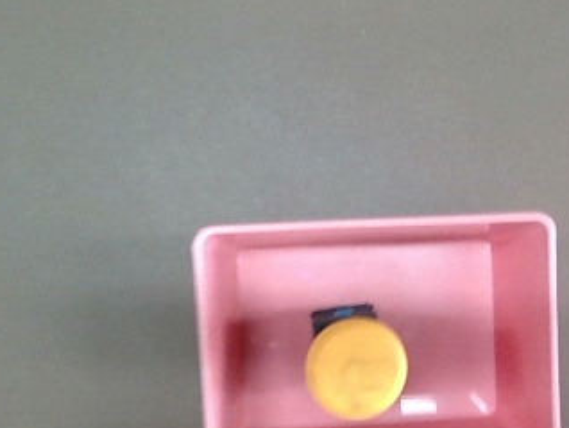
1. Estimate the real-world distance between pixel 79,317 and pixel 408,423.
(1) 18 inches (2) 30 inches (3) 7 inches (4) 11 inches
3
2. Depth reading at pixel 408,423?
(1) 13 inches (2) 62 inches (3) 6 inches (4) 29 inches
1
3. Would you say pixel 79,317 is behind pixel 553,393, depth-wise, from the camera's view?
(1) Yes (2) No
1
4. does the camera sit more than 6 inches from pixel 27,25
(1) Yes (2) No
1
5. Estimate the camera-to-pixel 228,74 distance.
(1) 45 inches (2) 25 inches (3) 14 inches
3
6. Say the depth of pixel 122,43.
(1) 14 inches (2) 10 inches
1
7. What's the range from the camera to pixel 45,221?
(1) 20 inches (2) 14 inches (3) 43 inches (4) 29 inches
2
